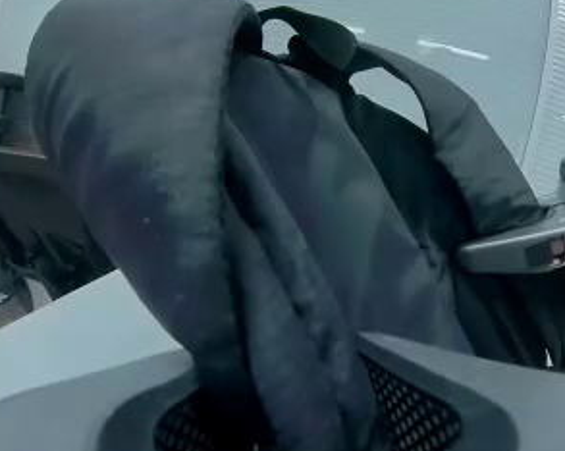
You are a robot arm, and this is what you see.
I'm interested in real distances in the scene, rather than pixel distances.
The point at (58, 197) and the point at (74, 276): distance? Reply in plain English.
Somewhere around 33.9cm.

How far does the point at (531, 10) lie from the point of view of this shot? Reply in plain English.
Roughly 59.4cm.

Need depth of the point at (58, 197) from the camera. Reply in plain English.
Estimated at 42.8cm.

